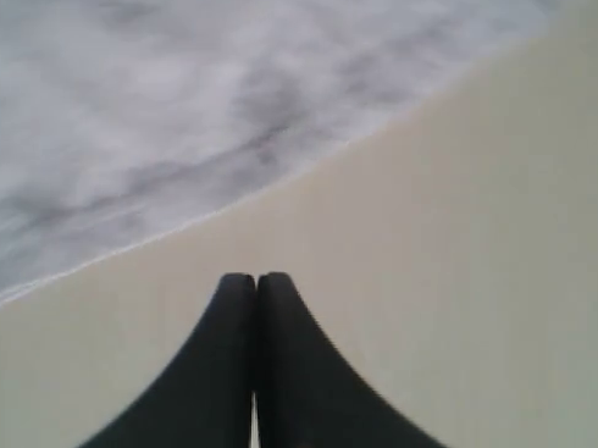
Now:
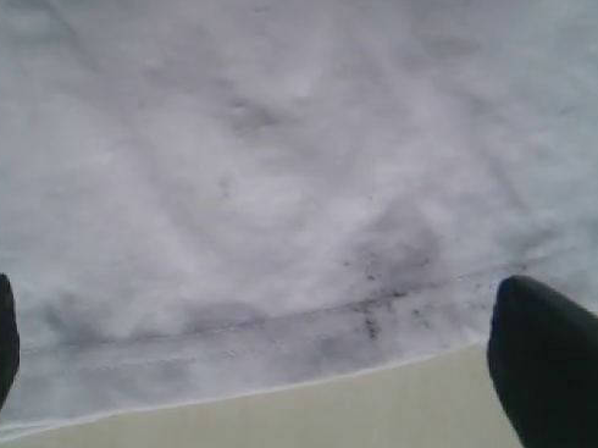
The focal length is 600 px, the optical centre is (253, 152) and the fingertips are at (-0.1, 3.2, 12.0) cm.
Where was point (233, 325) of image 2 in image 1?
[165, 177]
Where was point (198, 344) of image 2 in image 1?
[145, 197]
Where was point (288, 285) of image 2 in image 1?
[197, 139]
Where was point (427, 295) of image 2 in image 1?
[298, 123]
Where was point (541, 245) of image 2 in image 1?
[367, 69]
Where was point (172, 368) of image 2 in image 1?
[132, 218]
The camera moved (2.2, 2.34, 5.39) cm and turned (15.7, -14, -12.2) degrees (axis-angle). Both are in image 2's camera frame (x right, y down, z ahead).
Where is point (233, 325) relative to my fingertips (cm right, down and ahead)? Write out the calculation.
Same point in image 1: (165, 177)
Lens distortion: small
Without the rotation = (165, 177) rotated by (-15.7, 14, 12.2) degrees = (290, 342)
Shift in x = 290 - 233 = 57 px
Pixels from centre = 290 - 253 = 37 px
Depth = (focal length * move right - pixels from centre * move ahead) / shift = (600 * 2.2 - 37 * 5.39) / 57 = (1320 - 199.43) / 57 = 1120.57 / 57 = 19.7 cm
Right of the camera = (x - centre x) * depth / focal length = (233 - 253) * 19.7 / 600 = -0.7 cm
Down from the camera = (y - centre y) * depth / focal length = (325 - 152) * 19.7 / 600 = 5.7 cm
Offset = (right, down, depth) - fingertips = (-0.7, 5.7, 19.7) - (-0.1, 3.2, 12.0) = (-0.6, 2.5, 7.7) cm
If I closed now, would that point be between the fingertips? no
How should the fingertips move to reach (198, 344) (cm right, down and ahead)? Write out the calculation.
Same point in image 1: (145, 197)
Lens distortion: small
Without the rotation = (145, 197) rotated by (-15.7, 14, 12.2) degrees = (265, 358)
Shift in x = 265 - 198 = 67 px
Pixels from centre = 265 - 253 = 12 px
Depth = (focal length * move right - pixels from centre * move ahead) / shift = (600 * 2.2 - 12 * 5.39) / 67 = (1320 - 64.68) / 67 = 1255.32 / 67 = 18.7 cm
Right of the camera = (x - centre x) * depth / focal length = (198 - 253) * 18.7 / 600 = -1.7 cm
Down from the camera = (y - centre y) * depth / focal length = (344 - 152) * 18.7 / 600 = 6.0 cm
Offset = (right, down, depth) - fingertips = (-1.7, 6.0, 18.7) - (-0.1, 3.2, 12.0) = (-1.6, 2.8, 6.7) cm
If I closed now, would that point be between the fingertips? no
